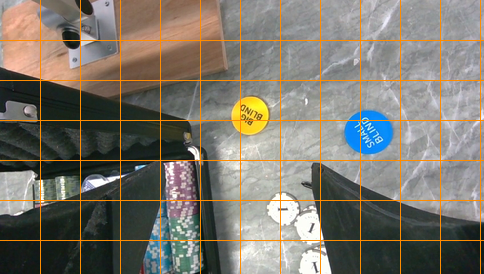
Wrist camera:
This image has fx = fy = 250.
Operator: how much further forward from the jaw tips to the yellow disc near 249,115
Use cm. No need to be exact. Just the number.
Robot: 15
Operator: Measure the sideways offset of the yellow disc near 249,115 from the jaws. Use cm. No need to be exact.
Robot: right 1
